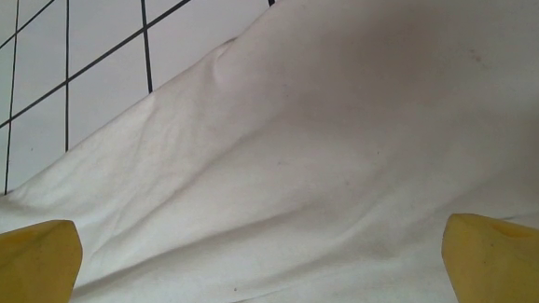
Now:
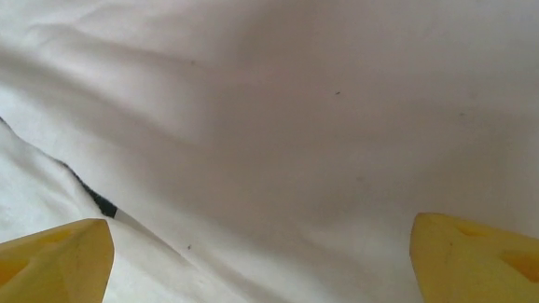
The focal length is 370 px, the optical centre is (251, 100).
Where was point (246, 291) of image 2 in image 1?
out of view
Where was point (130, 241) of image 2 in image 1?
out of view
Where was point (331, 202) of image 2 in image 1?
out of view
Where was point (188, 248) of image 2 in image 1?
out of view
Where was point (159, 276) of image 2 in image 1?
out of view
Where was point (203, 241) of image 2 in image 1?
out of view
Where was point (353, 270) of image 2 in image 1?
out of view
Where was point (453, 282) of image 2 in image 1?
on the gripper
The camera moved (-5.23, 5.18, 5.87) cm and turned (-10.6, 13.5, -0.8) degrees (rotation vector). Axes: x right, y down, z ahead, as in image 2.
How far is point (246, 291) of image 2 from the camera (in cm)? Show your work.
In image 1: out of view, so can't triangulate
Estimated depth ~ 12.0 cm
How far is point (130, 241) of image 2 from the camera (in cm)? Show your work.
In image 1: out of view, so can't triangulate
Estimated depth ~ 13.8 cm
